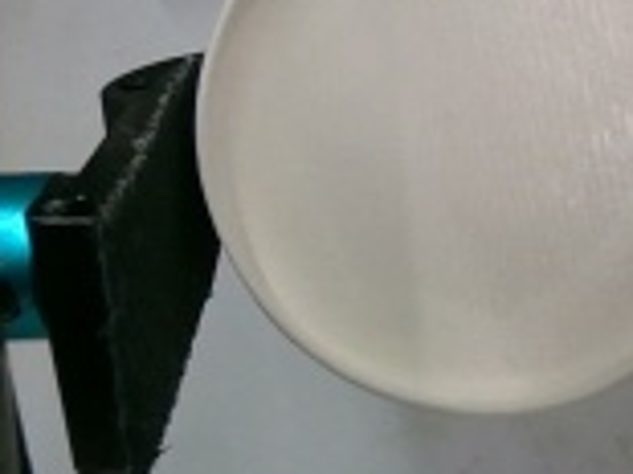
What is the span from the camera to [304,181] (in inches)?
3.77

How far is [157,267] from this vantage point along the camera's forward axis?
0.288 ft

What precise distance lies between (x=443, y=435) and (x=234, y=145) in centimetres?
16.4

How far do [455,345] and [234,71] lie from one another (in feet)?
0.12

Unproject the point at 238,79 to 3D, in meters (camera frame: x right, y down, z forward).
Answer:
(-0.008, -0.017, 0.097)

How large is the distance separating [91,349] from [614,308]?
2.05 inches

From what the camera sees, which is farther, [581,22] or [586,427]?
[586,427]

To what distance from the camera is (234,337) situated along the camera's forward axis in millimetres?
270

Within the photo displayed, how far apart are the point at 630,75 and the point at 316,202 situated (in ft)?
0.12

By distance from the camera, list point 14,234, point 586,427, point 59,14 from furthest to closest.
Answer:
point 59,14
point 586,427
point 14,234

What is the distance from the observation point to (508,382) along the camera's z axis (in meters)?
0.09

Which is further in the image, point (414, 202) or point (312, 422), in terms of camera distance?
point (312, 422)

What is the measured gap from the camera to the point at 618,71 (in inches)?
3.60

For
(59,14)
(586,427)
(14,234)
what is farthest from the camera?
(59,14)

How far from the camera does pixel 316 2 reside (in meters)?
0.10

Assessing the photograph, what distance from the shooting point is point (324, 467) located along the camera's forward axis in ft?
0.79

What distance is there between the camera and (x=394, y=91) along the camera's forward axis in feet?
0.31

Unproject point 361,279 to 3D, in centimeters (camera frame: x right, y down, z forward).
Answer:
(0.5, 0.4, 9.5)

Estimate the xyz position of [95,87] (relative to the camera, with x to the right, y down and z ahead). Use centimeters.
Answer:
(-8.5, -5.9, 35.0)

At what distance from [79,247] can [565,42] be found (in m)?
0.05

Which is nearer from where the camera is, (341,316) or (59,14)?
(341,316)

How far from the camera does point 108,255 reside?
7.6 cm
